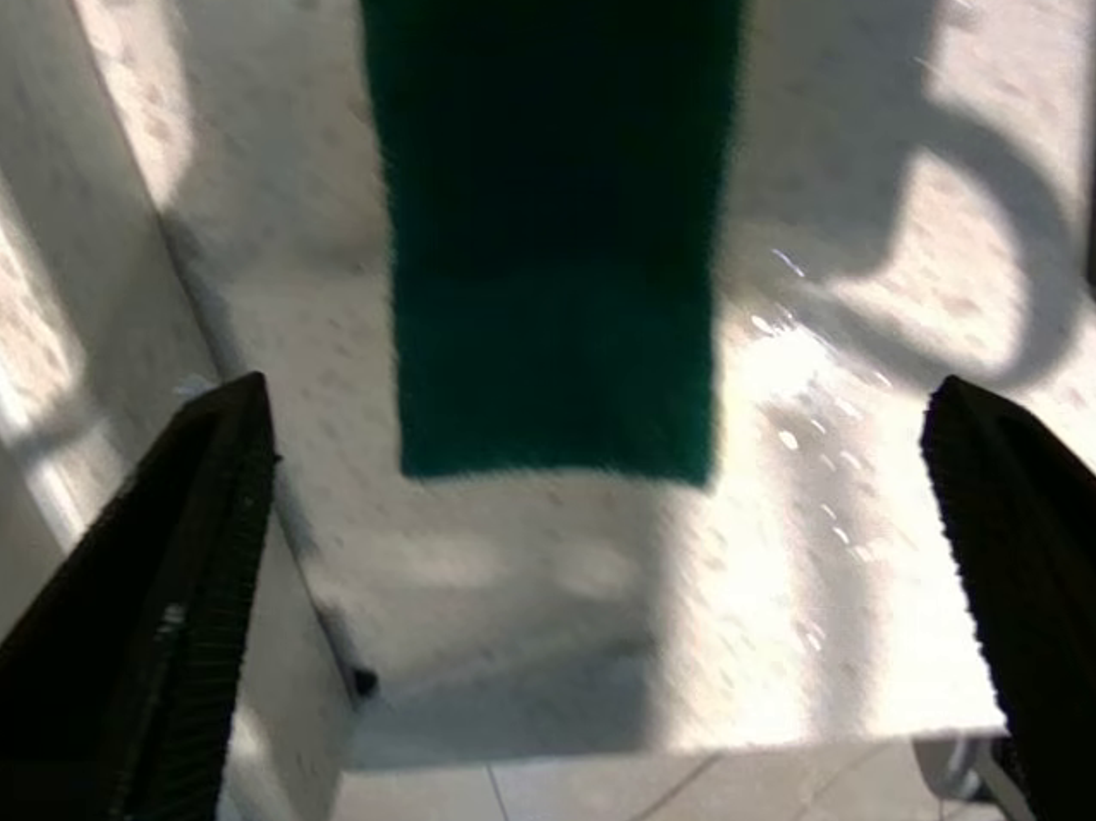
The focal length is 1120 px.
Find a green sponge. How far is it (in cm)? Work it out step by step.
Position in the image: (554, 182)
Edge pixels: (383, 184), (719, 195)
Span in pixels = √((719 − 383)² + (195 − 184)²) = 336 px
Physical span ≈ 5.7 cm
Distance = focal length × physical span ÷ span in pixels = 1120 × 5.7 ÷ 336 = 19.0 cm
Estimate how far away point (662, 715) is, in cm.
26.2
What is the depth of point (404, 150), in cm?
18.5
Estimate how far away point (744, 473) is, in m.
0.223
